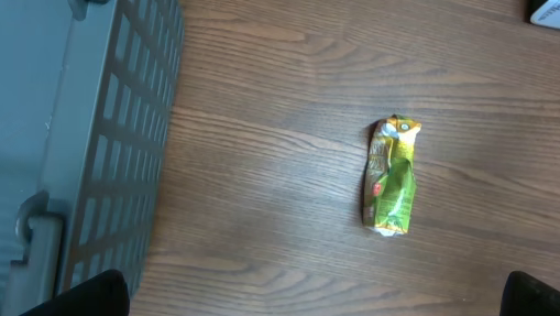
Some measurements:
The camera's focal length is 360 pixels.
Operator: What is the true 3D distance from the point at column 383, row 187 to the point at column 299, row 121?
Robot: 127 millimetres.
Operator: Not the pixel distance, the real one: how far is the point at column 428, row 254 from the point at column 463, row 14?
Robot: 314 millimetres.
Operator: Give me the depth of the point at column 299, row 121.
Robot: 432 millimetres.
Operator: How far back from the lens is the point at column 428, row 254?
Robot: 420 millimetres.
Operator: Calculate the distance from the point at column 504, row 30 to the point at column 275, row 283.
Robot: 438 millimetres.
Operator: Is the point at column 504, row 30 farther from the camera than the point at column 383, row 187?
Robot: Yes.
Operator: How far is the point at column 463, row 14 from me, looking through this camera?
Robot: 450 millimetres.
